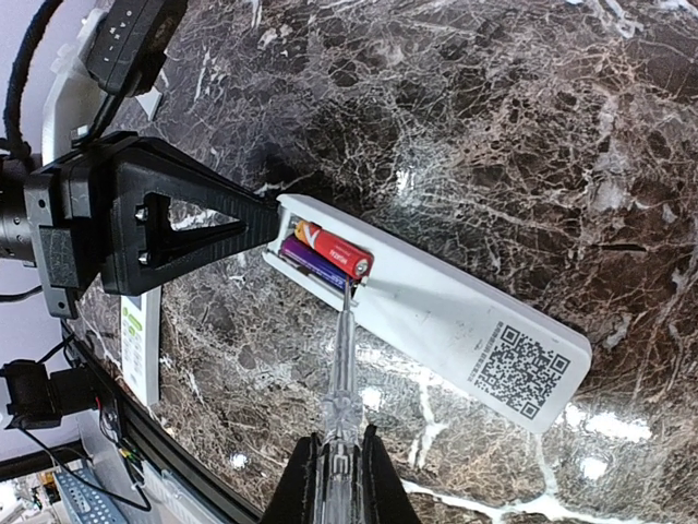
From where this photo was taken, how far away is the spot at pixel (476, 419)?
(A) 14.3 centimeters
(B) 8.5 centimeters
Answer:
A
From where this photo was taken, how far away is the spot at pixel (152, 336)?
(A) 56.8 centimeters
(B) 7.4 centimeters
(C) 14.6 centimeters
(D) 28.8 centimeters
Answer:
D
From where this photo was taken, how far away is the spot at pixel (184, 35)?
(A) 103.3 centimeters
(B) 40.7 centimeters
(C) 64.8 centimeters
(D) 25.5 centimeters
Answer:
D
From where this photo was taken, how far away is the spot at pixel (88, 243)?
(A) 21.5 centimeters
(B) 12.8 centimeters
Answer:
B
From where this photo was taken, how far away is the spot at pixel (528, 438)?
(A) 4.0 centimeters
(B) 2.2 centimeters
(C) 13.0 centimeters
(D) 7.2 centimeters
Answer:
C
